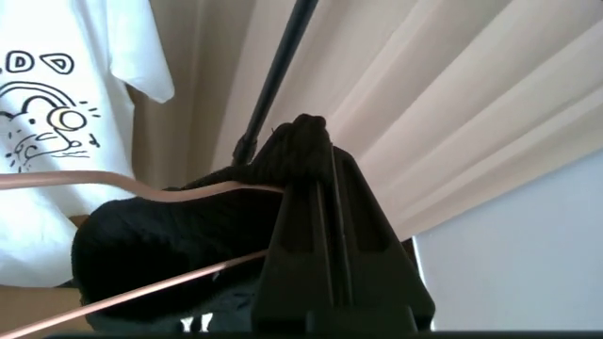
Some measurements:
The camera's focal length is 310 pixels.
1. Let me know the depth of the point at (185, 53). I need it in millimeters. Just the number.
624
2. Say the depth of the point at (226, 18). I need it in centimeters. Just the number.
55.2
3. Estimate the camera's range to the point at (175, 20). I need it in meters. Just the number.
0.549
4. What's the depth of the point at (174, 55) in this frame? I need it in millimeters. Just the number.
612
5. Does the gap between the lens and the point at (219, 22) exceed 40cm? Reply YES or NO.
YES
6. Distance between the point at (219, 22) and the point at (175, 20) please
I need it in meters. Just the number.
0.077
